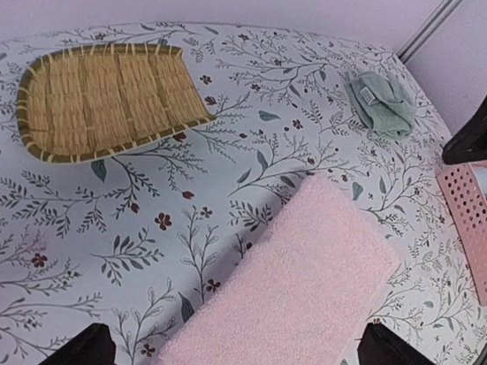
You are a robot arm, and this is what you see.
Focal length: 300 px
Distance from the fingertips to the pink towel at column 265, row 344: 184 millimetres.
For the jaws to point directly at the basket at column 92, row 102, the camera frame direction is up.
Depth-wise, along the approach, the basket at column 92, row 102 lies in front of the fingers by 262 millimetres.
